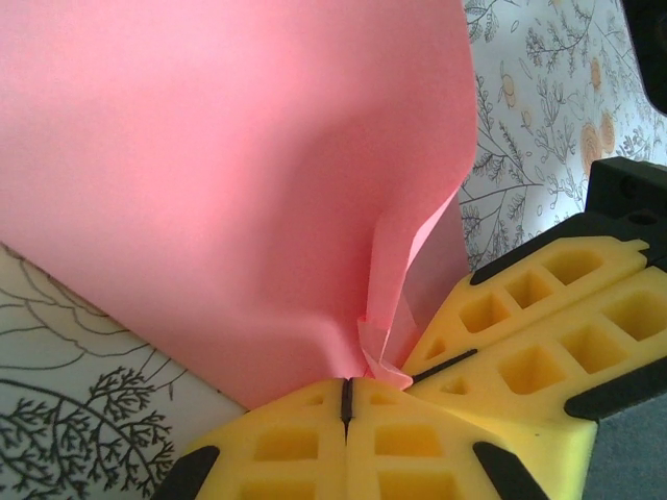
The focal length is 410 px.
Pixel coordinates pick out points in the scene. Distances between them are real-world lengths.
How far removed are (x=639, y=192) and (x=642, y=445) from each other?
0.070 m

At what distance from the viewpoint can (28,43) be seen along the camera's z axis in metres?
0.061

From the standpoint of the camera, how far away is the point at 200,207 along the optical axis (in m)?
0.077

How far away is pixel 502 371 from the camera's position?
0.086 m

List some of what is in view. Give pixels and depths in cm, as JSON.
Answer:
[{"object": "paper", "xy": [230, 188], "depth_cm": 8.0}]

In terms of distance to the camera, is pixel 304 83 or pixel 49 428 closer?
pixel 49 428

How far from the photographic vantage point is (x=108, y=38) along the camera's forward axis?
0.068 meters

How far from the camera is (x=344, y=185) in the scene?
0.096 meters

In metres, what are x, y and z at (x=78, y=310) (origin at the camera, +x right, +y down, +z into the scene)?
(-0.041, 0.010, 0.065)

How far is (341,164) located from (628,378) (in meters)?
0.070

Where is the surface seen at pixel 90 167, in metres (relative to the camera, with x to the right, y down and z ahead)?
(-0.041, -0.014, 0.066)

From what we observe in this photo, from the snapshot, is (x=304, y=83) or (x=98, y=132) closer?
(x=98, y=132)

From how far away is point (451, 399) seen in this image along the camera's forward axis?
0.277 ft

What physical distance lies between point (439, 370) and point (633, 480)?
0.039 m

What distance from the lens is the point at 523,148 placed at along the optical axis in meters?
0.177

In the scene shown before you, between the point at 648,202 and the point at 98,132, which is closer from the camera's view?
the point at 98,132

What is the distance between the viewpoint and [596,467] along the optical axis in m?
0.072

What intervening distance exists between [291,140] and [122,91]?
0.033 m
